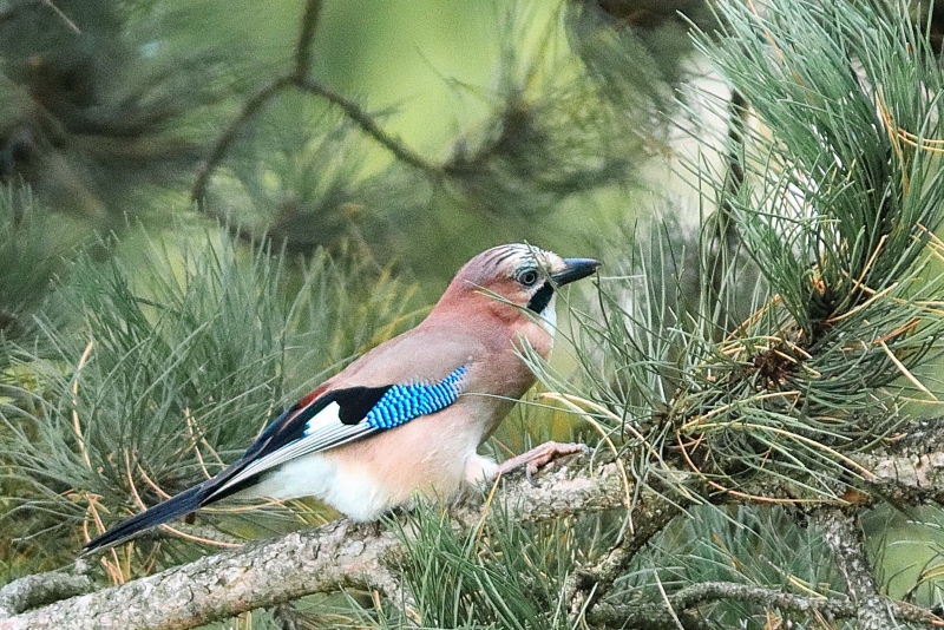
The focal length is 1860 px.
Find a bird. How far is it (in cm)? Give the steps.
Location: (404, 402)
Opposite edges: (85, 555), (598, 264)
Apparent span = √((598 − 85)² + (555 − 264)²) = 590 px
True span ≈ 33.0 cm
Distance from the camera = focal length × true span ÷ apparent span = 1860 × 33.0 ÷ 590 = 104.0 cm
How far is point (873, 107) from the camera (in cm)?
74.2
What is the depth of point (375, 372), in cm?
105.4
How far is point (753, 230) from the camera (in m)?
0.741
